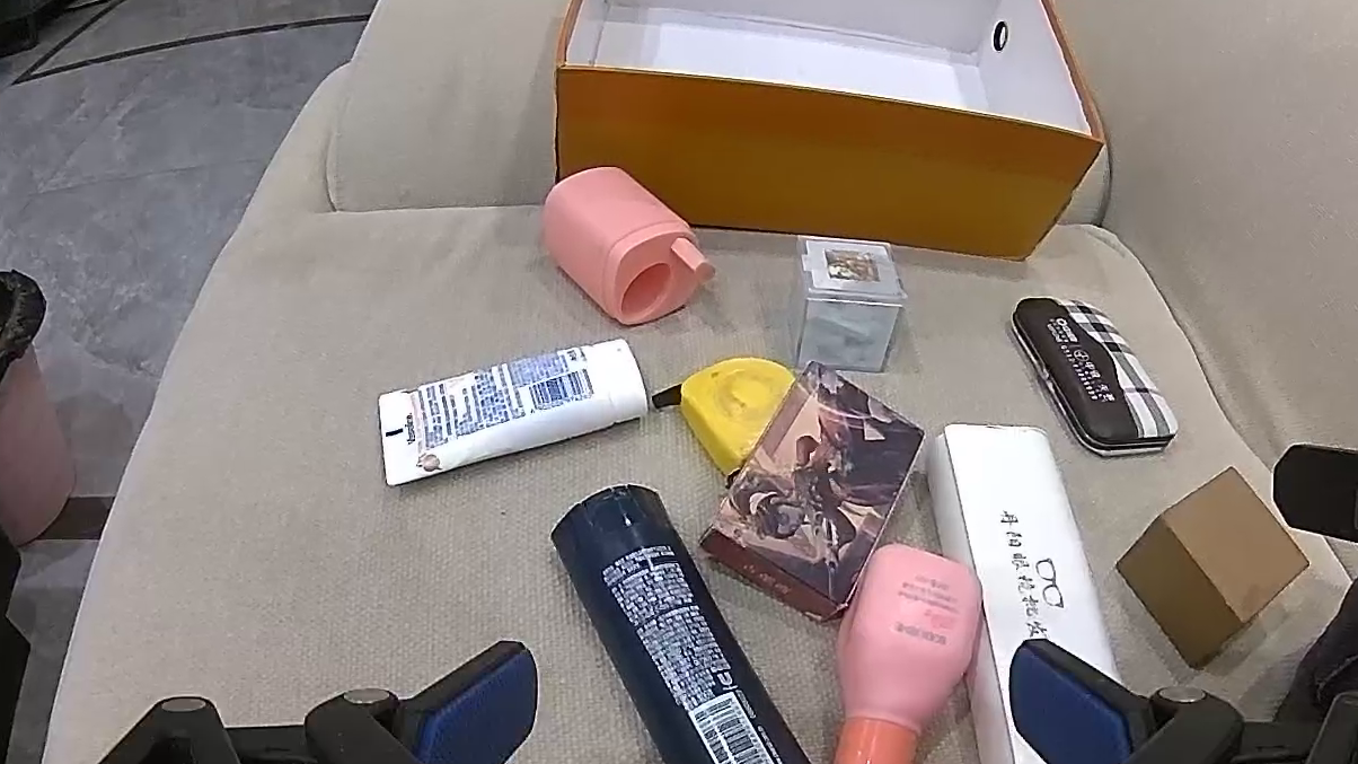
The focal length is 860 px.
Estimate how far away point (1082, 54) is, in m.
0.681
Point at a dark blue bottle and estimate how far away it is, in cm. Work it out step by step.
Pixel: (687, 643)
Edge pixels: (630, 696), (737, 640)
Apparent size = √((737 − 630)² + (696 − 640)²) = 121 px
Physical size ≈ 4.0 cm
Depth = focal length × physical size / apparent size = 860 × 4.0 / 121 = 28.4 cm
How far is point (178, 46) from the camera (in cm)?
162.4
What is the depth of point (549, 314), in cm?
41.2
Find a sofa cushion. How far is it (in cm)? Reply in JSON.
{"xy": [239, 398], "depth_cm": 35.3}
